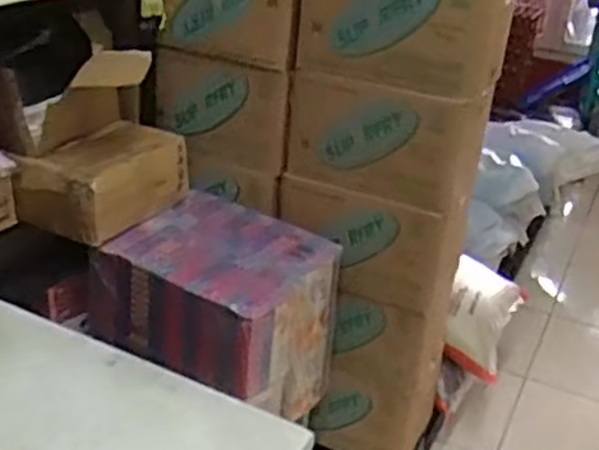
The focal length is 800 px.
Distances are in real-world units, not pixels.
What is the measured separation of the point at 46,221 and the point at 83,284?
15.1 centimetres

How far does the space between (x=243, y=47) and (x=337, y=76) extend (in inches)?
8.82

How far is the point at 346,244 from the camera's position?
67.98 inches

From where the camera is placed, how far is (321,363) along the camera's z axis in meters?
1.714

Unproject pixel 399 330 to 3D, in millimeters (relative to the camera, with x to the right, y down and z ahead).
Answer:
(223, 236, 1780)

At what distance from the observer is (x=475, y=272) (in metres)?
2.275

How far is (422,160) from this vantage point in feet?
5.282

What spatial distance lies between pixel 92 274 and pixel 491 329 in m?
1.164

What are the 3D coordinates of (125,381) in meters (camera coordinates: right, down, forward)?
(-0.251, 0.226, 1.153)

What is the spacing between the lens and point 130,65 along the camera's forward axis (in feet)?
5.250

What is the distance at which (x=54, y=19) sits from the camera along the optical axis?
1593 mm

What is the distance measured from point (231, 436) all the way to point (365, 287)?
0.720 m

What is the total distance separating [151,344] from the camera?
157.2 centimetres

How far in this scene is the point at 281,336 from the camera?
147.6cm

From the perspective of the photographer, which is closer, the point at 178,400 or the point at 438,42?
the point at 178,400

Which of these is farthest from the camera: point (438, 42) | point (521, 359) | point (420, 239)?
point (521, 359)

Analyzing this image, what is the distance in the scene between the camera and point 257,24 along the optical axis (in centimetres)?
169.0

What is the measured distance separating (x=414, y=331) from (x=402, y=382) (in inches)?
5.43

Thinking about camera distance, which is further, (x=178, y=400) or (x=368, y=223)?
(x=368, y=223)

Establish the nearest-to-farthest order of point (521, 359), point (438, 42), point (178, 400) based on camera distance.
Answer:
1. point (178, 400)
2. point (438, 42)
3. point (521, 359)

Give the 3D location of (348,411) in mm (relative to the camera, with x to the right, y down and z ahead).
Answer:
(115, 439, 1878)

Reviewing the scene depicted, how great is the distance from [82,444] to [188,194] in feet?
2.725
